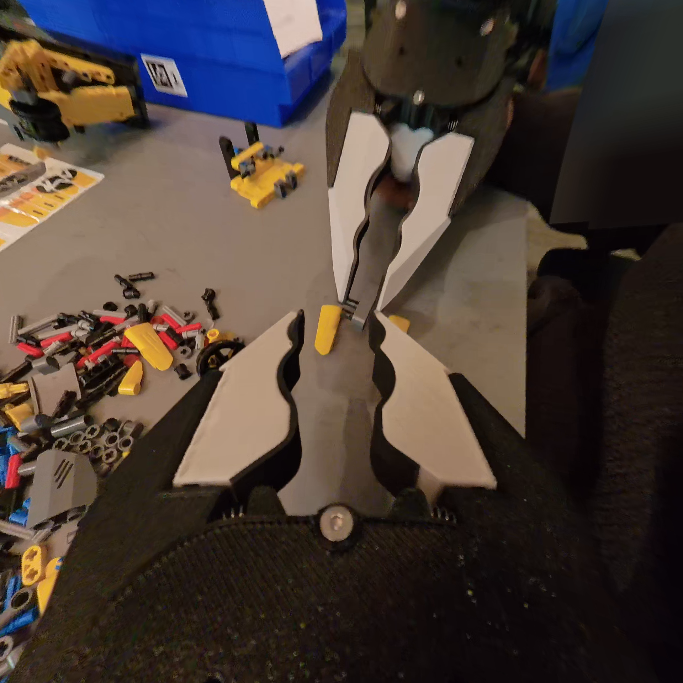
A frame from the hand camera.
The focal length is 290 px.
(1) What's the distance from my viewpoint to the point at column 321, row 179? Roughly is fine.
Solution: 28 centimeters or so.
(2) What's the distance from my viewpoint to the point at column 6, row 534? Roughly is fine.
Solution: 14 centimeters or so.
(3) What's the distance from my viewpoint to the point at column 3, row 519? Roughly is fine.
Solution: 14 centimeters or so.
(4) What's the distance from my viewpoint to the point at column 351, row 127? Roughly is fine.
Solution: 16 centimeters or so.
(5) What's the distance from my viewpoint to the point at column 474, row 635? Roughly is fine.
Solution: 4 centimeters or so.
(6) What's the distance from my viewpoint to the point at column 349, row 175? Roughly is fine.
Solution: 16 centimeters or so.
